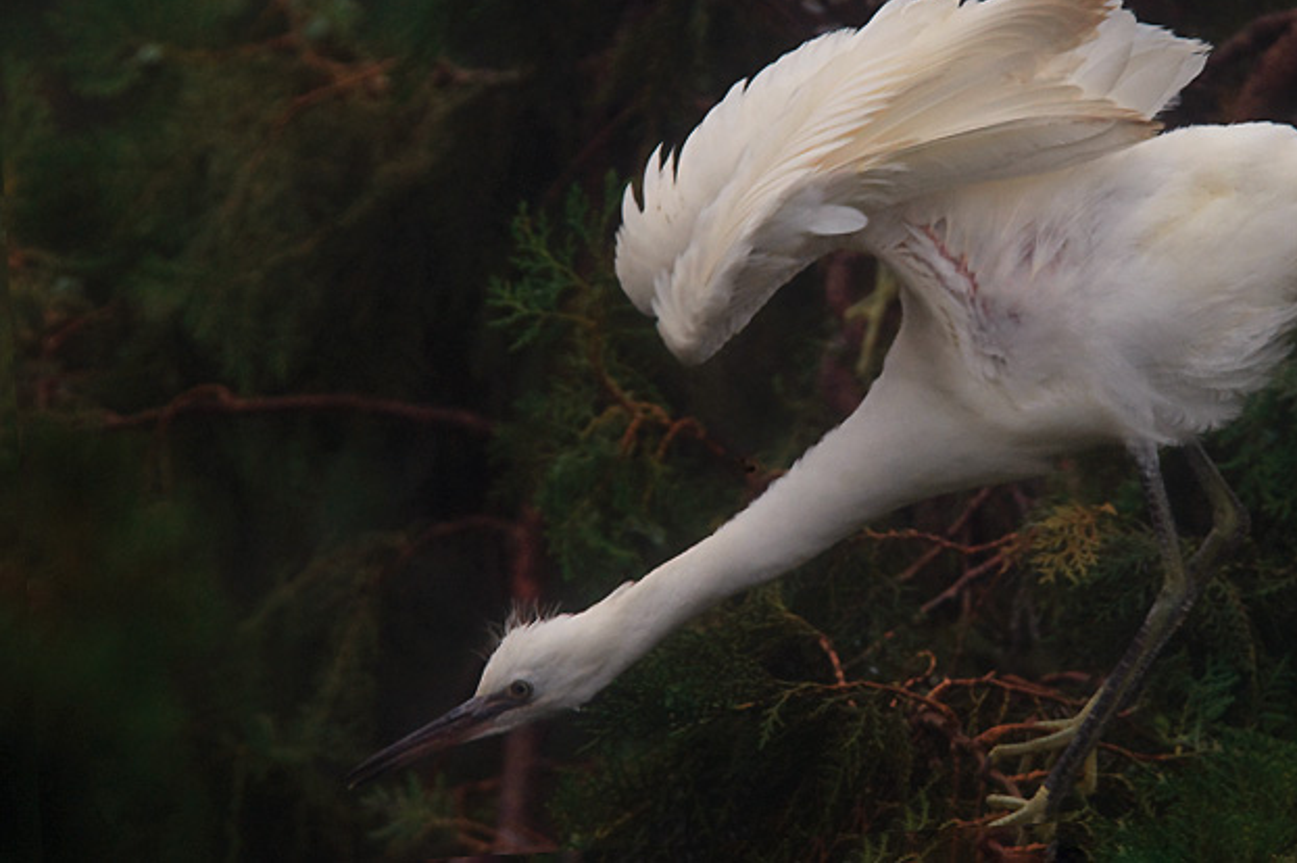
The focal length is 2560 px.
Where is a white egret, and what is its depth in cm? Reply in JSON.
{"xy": [987, 280], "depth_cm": 96.8}
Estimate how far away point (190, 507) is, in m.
1.10
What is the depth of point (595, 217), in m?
1.09
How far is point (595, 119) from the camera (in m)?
1.10
